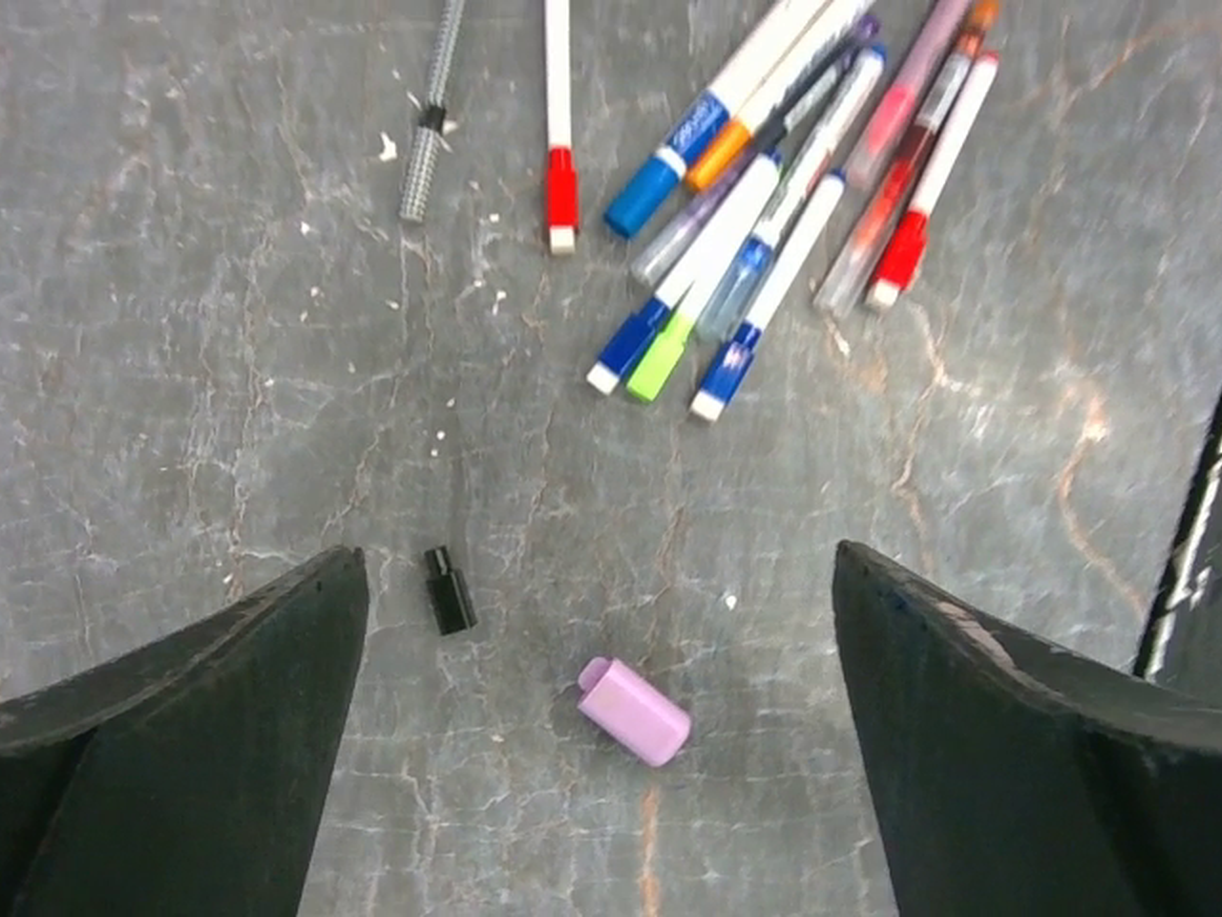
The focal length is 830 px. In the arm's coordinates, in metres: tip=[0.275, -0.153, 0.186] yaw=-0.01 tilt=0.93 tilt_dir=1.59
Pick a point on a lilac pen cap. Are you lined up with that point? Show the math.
Lilac pen cap: at (625, 705)
Spot straight below the gripper: (619, 530)
Error right in the picture ≈ 0.002 m
Error up in the picture ≈ -0.065 m
Picture right, in the arm's axes = (cos(yaw), sin(yaw)) = (cos(-0.01), sin(-0.01)) = (1.000, -0.010)
Picture up, in the arm's axes = (-sin(yaw), cos(yaw)) = (0.010, 1.000)
Move = error right · picture right + error up · picture up = 0.002 · (1.000, -0.010) + (-0.065) · (0.010, 1.000) = (0.001, -0.065) m
Target = tip + move = (0.275, -0.153) + (0.001, -0.065) = (0.276, -0.218) m
Distance to move = √(0.001² + (-0.065)²) = 0.065 m
Lined up (within 0.02 m)? 0.065 ≥ 0.02, so no
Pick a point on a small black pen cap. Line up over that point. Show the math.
Small black pen cap: at (449, 593)
Spot straight below the gripper: (619, 530)
Error right in the picture ≈ -0.066 m
Error up in the picture ≈ -0.024 m
Picture right, in the arm's axes = (cos(yaw), sin(yaw)) = (cos(-0.01), sin(-0.01)) = (1.000, -0.010)
Picture up, in the arm's axes = (-sin(yaw), cos(yaw)) = (0.010, 1.000)
Move = error right · picture right + error up · picture up = -0.066 · (1.000, -0.010) + (-0.024) · (0.010, 1.000) = (-0.066, -0.023) m
Target = tip + move = (0.275, -0.153) + (-0.066, -0.023) = (0.209, -0.176) m
Distance to move = √((-0.066)² + (-0.023)²) = 0.070 m
Lined up before moving (within 0.02 m)? 0.070 ≥ 0.02, so no
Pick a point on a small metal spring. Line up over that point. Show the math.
Small metal spring: at (428, 132)
Spot straight below the gripper: (619, 530)
Error right in the picture ≈ -0.074 m
Error up in the picture ≈ 0.156 m
Picture right, in the arm's axes = (cos(yaw), sin(yaw)) = (cos(-0.01), sin(-0.01)) = (1.000, -0.010)
Picture up, in the arm's axes = (-sin(yaw), cos(yaw)) = (0.010, 1.000)
Move = error right · picture right + error up · picture up = -0.074 · (1.000, -0.010) + 0.156 · (0.010, 1.000) = (-0.072, 0.157) m
Target = tip + move = (0.275, -0.153) + (-0.072, 0.157) = (0.203, 0.004) m
Distance to move = √((-0.072)² + 0.157²) = 0.173 m
Lined up before moving (within 0.02 m)? 0.173 ≥ 0.02, so no
